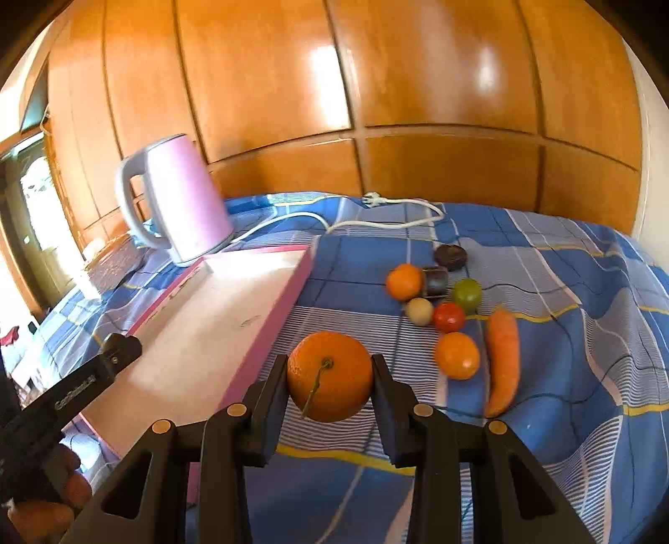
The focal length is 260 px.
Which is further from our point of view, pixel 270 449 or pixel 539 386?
pixel 539 386

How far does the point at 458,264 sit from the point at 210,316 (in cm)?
30.2

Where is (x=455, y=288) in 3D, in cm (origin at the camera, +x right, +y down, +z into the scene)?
(12.2, -0.3, 22.7)

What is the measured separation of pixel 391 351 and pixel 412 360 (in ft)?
0.067

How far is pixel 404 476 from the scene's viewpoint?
0.398 ft

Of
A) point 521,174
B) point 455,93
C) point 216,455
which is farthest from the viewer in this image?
point 521,174

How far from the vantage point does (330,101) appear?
397 millimetres

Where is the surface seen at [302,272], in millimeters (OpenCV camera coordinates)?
(-30, -22, 299)

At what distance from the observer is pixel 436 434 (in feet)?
0.206

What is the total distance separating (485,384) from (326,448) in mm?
125

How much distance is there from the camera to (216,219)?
424 mm

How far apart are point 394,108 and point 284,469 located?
534 millimetres

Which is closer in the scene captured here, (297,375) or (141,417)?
(297,375)

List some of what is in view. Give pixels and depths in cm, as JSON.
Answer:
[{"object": "tray", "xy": [285, 307], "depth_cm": 25.6}, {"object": "stem", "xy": [327, 364], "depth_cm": 9.7}, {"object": "carrot", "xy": [502, 360], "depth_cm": 15.5}]

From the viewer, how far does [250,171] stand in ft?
1.740

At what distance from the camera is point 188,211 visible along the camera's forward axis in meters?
0.381

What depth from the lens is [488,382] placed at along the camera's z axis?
16.0cm

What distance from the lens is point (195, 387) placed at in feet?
0.652
